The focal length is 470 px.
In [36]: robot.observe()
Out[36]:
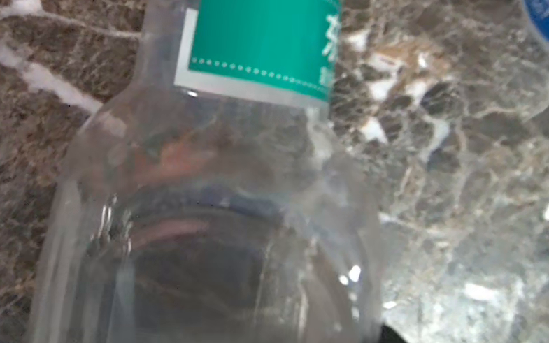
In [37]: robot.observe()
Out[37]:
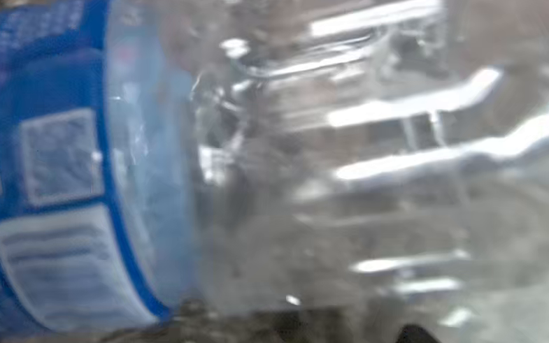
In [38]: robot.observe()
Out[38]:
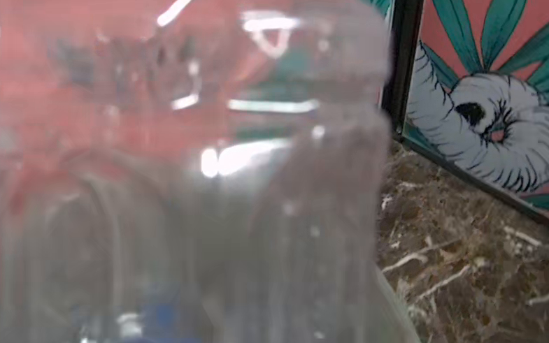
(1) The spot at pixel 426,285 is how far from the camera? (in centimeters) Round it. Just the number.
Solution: 64
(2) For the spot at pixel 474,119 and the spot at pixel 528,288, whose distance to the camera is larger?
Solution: spot at pixel 474,119
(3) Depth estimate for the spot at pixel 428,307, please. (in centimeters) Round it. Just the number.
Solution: 62
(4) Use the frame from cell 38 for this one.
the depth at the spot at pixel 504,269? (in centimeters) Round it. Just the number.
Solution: 66
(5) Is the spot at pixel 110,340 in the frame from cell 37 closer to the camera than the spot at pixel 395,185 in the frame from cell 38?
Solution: Yes.
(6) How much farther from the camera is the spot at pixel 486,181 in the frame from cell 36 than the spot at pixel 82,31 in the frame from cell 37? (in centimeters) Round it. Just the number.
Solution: 8
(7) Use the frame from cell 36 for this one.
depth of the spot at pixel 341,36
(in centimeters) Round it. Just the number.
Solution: 13
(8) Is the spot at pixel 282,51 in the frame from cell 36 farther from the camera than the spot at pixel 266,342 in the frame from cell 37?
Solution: No.
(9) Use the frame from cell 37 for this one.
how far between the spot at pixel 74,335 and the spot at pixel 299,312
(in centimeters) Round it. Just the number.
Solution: 6
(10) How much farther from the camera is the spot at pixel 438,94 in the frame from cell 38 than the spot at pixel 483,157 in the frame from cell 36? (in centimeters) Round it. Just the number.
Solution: 67
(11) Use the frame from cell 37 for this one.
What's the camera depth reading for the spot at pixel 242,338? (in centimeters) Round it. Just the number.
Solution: 13
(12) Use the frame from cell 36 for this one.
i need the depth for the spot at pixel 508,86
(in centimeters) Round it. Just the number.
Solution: 14
